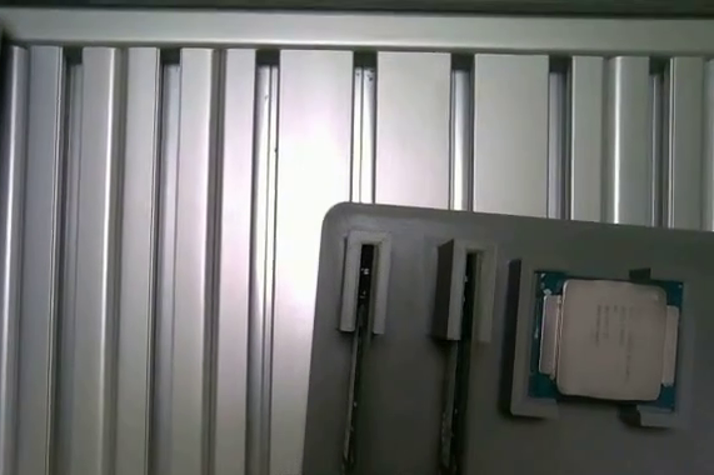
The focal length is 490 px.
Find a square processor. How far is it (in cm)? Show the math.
Pixel: (604, 331)
Edges: (534, 334), (676, 346)
Size in pixels = √((676 − 534)² + (346 − 334)²) = 143 px
Actual size ≈ 5.2 cm
Depth = focal length × actual size ÷ size in pixels = 490 × 5.2 ÷ 143 = 17.8 cm
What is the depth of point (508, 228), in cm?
19.0
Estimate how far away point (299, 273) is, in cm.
19.6
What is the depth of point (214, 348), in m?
0.20
